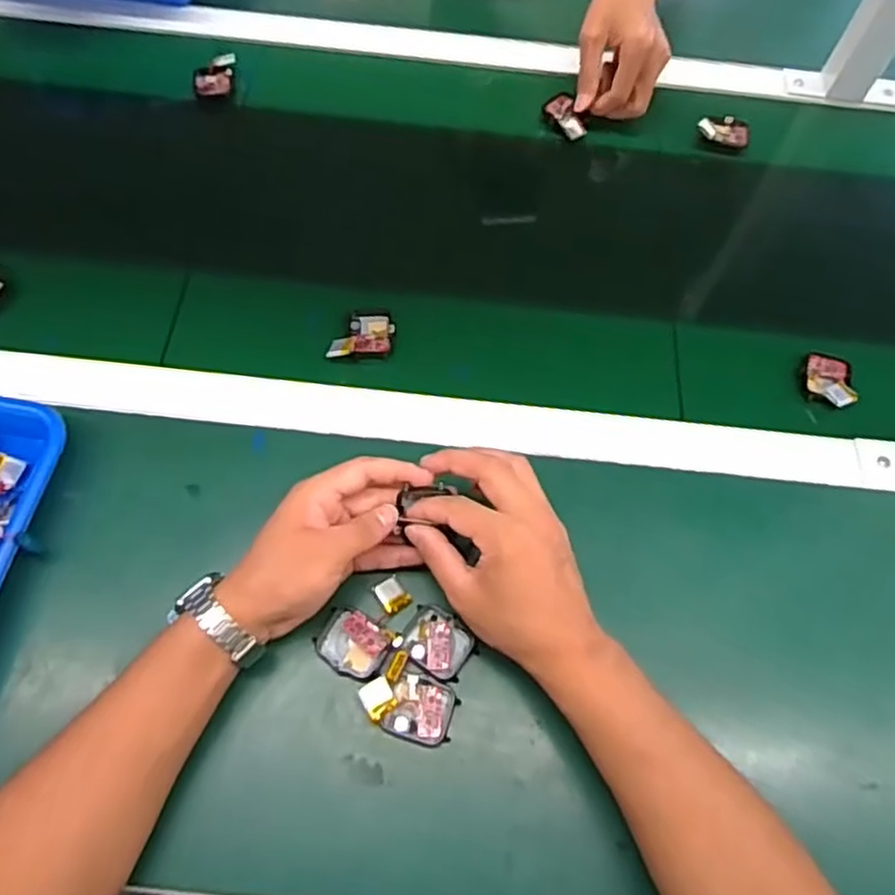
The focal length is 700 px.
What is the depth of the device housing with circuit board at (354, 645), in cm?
45.9
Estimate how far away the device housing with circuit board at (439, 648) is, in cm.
46.4
